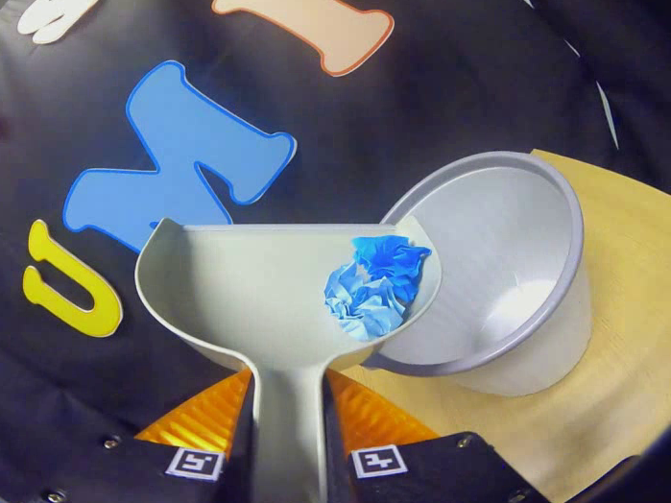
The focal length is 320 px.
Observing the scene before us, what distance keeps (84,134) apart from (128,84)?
0.423 ft

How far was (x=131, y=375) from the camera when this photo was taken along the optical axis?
58.6cm

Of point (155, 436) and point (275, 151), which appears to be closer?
point (155, 436)

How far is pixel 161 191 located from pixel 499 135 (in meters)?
0.61

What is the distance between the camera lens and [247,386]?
0.391 feet

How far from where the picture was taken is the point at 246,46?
0.36 metres

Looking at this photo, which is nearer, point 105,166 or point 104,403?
point 105,166

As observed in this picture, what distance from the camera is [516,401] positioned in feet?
0.91

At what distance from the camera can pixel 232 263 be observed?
19.0 centimetres

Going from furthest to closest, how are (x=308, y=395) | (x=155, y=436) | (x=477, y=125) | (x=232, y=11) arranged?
(x=477, y=125) > (x=232, y=11) > (x=308, y=395) > (x=155, y=436)

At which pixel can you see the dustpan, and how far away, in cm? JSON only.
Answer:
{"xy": [249, 291], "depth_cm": 18.0}

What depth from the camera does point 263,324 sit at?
6.62 inches

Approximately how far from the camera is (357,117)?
0.44 metres

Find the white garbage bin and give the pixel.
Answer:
(508, 271)

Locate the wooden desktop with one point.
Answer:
(642, 299)

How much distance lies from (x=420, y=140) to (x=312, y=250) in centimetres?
37.1

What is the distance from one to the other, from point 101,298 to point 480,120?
84.2 centimetres

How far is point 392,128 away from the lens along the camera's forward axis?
1.480 ft

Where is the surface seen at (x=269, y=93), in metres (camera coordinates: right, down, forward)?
(-0.092, -0.270, 0.397)

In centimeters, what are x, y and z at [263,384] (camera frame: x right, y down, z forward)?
(-3.0, 6.7, 12.2)
